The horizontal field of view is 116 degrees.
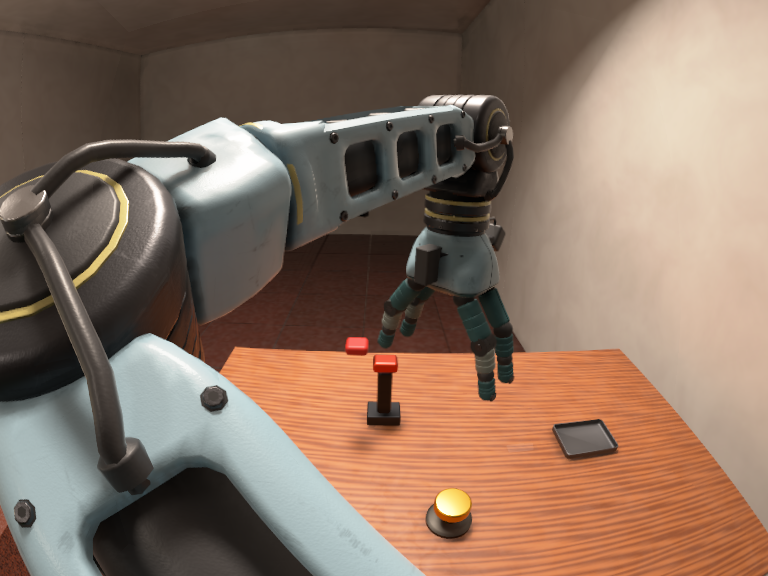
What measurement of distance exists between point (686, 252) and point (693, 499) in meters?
0.852

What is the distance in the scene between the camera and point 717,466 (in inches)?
24.36

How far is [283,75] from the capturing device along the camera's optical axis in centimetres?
453.1

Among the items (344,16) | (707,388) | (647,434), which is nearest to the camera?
(647,434)

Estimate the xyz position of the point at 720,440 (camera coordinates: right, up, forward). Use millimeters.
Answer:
(1058, -479, 785)

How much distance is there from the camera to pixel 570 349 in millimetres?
1915

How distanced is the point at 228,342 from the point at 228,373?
1713mm

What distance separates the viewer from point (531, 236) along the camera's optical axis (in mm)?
2521

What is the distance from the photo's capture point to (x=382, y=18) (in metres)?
3.867

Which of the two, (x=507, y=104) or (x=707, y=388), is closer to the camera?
(x=707, y=388)

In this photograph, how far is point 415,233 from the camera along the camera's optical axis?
5.447 meters

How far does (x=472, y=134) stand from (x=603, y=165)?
1.706 meters

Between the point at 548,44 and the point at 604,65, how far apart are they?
753mm

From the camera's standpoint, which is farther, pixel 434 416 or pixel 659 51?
pixel 659 51

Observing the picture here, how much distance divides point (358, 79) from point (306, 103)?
0.784 meters

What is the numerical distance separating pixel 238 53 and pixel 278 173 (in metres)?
5.712

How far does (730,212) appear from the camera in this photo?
0.806 meters

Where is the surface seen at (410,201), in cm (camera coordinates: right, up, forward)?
(37.6, 122.7, 526.4)

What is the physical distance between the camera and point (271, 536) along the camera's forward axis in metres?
0.068

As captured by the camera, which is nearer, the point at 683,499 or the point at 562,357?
the point at 683,499

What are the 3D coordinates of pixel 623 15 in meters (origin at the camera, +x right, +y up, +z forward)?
(1.087, 1.237, 1.156)

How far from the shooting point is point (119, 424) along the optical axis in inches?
2.09

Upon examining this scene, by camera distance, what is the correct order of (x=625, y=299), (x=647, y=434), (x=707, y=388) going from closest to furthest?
1. (x=647, y=434)
2. (x=707, y=388)
3. (x=625, y=299)
